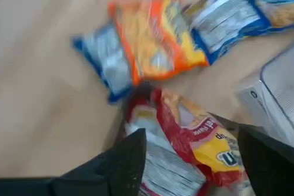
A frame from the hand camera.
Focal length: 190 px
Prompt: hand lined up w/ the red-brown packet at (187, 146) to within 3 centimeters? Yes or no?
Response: No

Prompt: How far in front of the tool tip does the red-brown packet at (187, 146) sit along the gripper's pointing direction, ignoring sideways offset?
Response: About 8.2 centimeters

